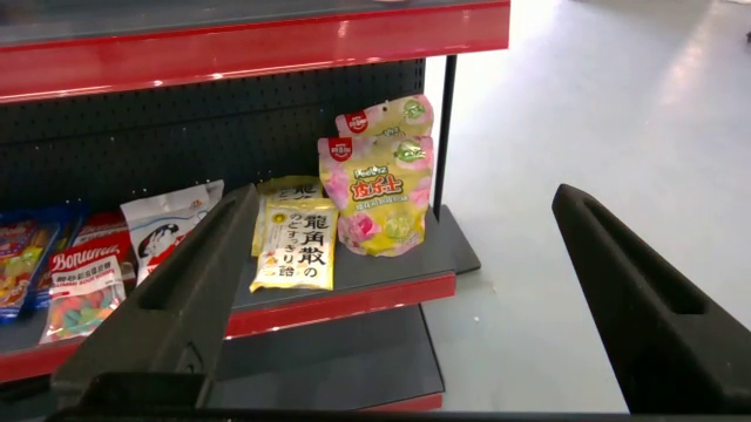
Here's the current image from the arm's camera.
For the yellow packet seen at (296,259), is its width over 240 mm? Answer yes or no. No.
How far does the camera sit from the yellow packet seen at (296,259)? 631 mm.
